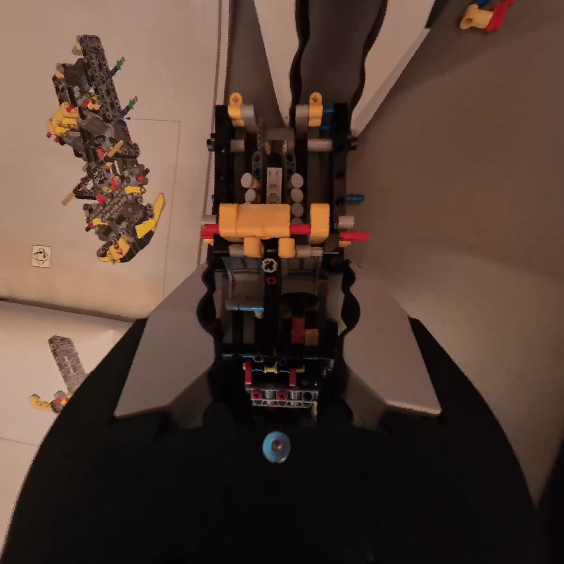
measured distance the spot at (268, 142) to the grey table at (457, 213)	13.3 cm.
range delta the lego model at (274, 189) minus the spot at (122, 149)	-4.9 cm.
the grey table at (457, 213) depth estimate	15.9 cm.
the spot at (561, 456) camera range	15.9 cm.
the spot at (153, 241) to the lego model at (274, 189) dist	10.5 cm.
